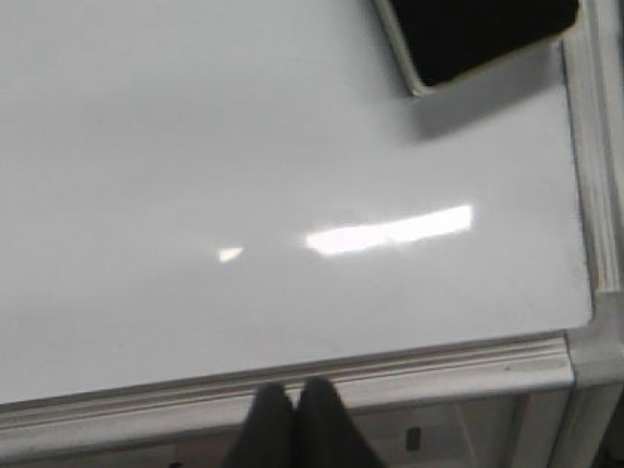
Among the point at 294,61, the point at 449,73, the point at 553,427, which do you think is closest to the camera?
the point at 449,73

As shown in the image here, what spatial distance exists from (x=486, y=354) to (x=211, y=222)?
0.10m

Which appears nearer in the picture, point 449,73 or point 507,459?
point 449,73

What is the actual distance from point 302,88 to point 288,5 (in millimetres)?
28

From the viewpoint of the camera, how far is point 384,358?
0.831ft

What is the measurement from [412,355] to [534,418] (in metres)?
0.12

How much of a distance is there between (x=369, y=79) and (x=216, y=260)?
8.1cm

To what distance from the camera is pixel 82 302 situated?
0.25 meters

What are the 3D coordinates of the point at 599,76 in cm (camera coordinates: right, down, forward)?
(9.7, -5.3, 24.8)

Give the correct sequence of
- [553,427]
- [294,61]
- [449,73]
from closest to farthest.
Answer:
1. [449,73]
2. [294,61]
3. [553,427]

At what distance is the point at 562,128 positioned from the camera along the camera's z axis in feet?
0.82

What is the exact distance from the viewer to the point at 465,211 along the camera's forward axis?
0.25m

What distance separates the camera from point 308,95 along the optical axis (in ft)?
0.81

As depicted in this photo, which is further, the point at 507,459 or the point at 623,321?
the point at 507,459

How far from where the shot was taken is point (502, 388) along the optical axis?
0.825ft

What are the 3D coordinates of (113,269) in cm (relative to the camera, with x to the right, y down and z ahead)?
(-6.8, 1.2, 24.9)

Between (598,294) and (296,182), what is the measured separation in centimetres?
11.1

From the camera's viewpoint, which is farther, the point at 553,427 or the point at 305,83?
the point at 553,427

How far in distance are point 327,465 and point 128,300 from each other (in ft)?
0.58

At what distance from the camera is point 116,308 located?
25.0cm

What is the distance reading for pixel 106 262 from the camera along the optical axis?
249 mm

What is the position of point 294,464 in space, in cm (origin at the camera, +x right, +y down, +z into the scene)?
(-0.2, 2.9, 9.1)

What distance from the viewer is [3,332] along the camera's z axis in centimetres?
24.8
